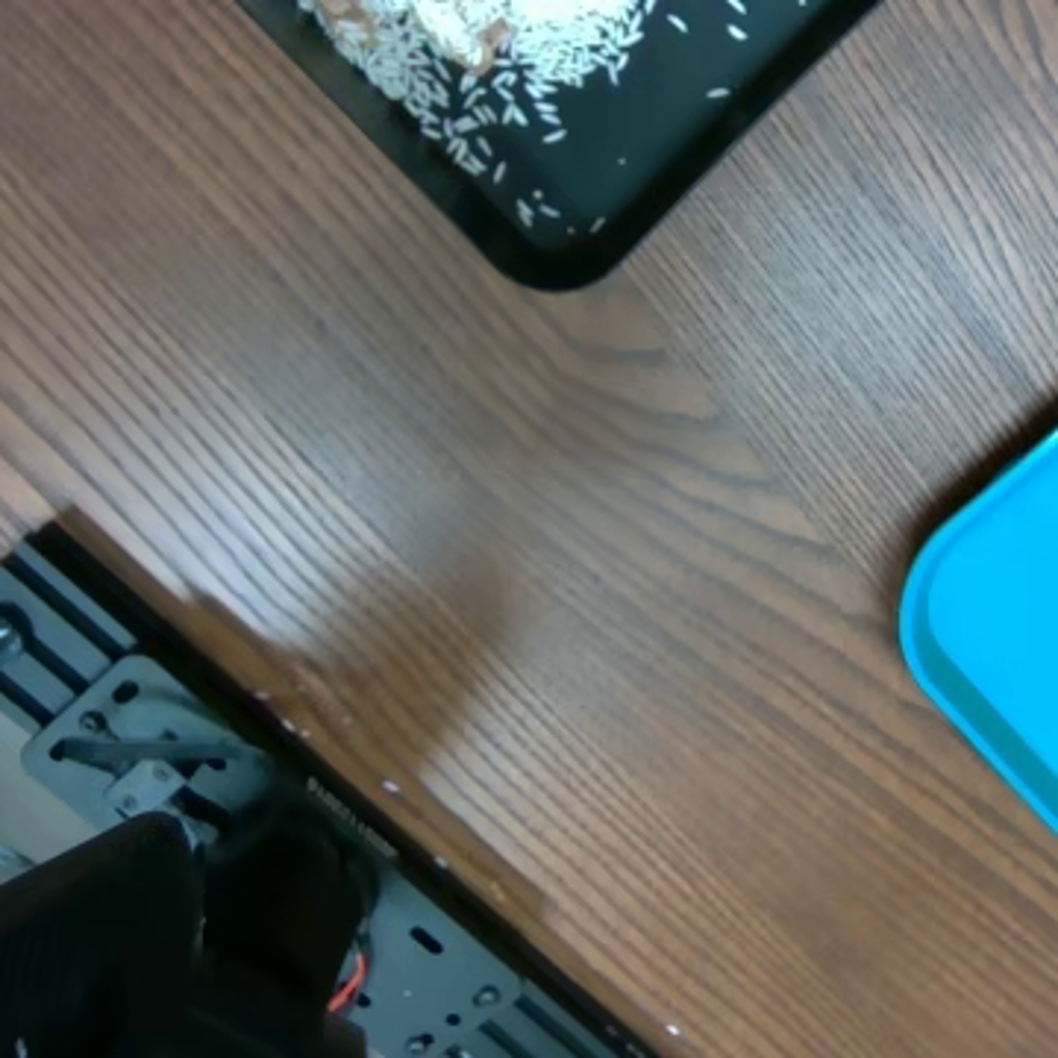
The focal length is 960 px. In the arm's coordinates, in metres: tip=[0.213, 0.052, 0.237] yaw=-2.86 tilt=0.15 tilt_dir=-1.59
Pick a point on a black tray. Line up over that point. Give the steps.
Black tray: at (648, 130)
Spot straight below the gripper: (624, 403)
Offset right in the image ≈ 0.007 m
Offset up in the image ≈ 0.090 m
Image right, in the arm's axes = (cos(yaw), sin(yaw)) = (cos(-2.86), sin(-2.86)) = (-0.961, -0.278)
Image up, in the arm's axes = (-sin(yaw), cos(yaw)) = (0.278, -0.961)
Move = offset right × image right + offset up × image up = 0.007 × (-0.961, -0.278) + 0.090 × (0.278, -0.961) = (0.018, -0.088) m
New position = tip + move = (0.213, 0.052) + (0.018, -0.088) = (0.231, -0.036) m
Length of the move = √(0.018² + (-0.088)²) = 0.090 m
Already lined up (within 0.02 m)? 0.090 ≥ 0.02, so no
